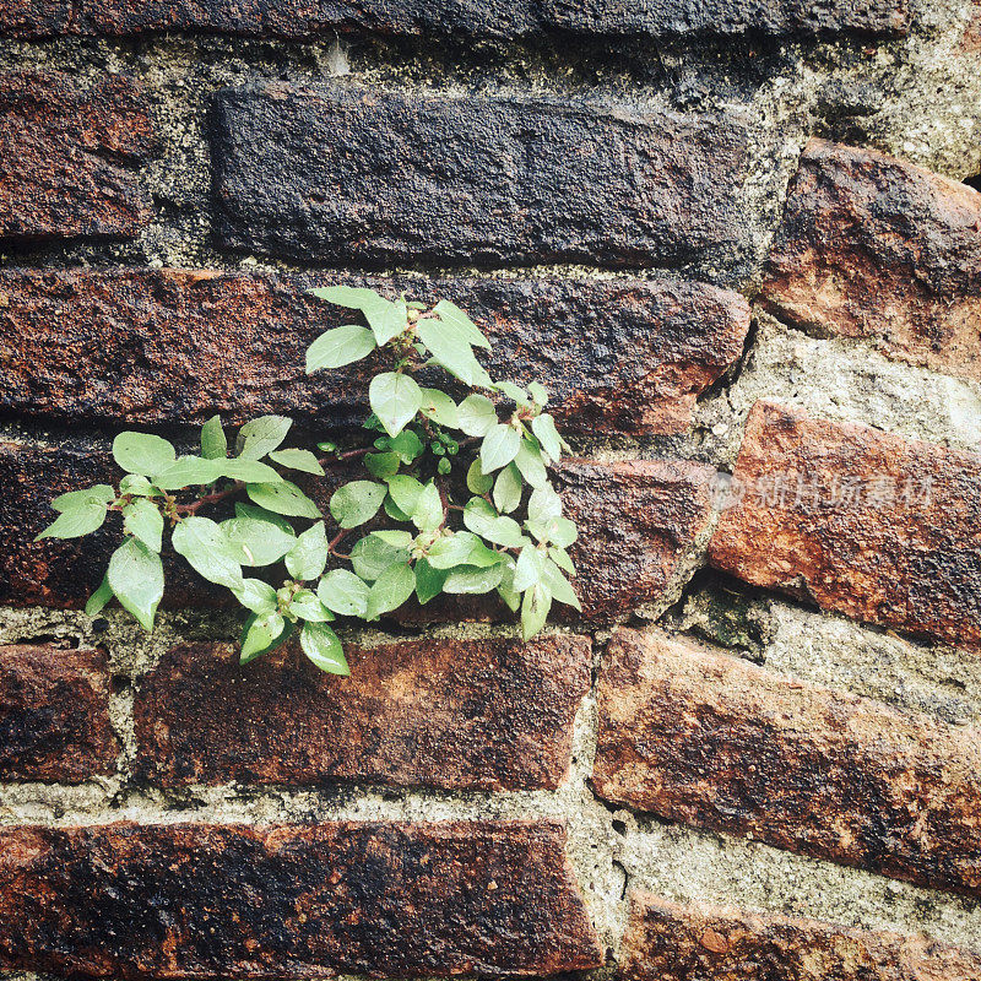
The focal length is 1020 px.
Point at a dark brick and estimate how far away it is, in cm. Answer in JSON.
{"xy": [469, 178], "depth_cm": 42.3}
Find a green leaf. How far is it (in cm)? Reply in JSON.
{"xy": [136, 580], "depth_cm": 38.1}
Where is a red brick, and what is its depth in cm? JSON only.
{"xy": [367, 715], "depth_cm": 43.5}
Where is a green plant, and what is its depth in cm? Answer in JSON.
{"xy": [395, 510], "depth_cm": 41.7}
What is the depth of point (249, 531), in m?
0.41
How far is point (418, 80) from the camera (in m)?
0.43
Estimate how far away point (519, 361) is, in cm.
42.9
